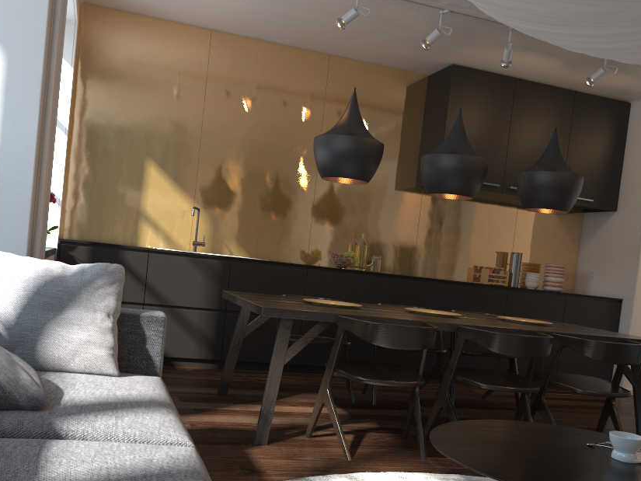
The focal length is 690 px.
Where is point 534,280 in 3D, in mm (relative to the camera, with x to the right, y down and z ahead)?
(2102, 392, 6772)

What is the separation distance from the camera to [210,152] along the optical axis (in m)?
6.00

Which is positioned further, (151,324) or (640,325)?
(640,325)

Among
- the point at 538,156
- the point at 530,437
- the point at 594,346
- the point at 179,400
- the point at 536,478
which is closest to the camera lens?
the point at 536,478

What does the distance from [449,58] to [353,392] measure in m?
3.02

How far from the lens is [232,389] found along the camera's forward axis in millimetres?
4583

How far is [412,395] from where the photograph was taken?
3653 mm

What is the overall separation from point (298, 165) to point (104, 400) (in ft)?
14.4

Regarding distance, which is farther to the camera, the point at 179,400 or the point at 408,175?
the point at 408,175

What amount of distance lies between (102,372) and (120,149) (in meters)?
3.67

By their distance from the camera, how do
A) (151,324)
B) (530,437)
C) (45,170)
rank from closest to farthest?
(530,437) < (151,324) < (45,170)

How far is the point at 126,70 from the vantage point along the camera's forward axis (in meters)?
5.79

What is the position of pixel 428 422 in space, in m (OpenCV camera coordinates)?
(0.60, 1.01, 3.75)

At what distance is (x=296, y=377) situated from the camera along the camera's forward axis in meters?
5.35

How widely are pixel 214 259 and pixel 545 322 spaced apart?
247cm

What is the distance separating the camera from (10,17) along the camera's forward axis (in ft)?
9.52

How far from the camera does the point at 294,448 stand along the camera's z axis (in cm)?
330

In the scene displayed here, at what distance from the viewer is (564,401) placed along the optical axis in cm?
561

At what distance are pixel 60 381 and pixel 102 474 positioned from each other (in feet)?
2.99

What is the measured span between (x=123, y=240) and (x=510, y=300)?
3.42 meters

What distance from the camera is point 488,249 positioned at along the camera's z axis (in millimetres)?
6881

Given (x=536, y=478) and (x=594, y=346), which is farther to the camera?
(x=594, y=346)

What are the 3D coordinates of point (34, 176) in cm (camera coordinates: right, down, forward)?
(-122, -27, 294)
